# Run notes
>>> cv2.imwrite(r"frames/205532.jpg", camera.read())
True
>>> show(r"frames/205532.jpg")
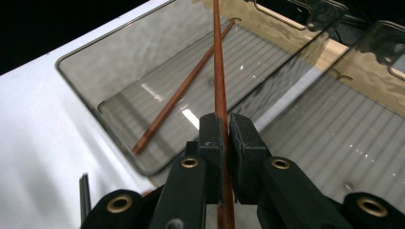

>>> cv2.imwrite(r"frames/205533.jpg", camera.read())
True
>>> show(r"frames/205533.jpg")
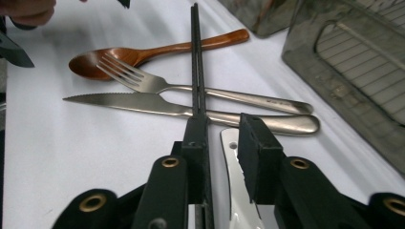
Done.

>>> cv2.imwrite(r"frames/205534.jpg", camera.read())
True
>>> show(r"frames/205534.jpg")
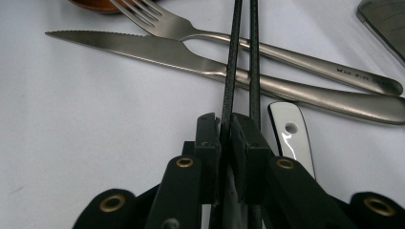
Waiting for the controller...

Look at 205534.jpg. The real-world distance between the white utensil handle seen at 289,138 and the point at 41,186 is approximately 5.0 inches.
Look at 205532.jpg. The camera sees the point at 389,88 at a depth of 9.0 inches.
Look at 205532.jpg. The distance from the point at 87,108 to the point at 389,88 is 12.1 inches.
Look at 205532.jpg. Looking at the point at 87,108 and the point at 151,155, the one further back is the point at 151,155.
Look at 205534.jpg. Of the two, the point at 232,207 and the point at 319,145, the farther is the point at 319,145.
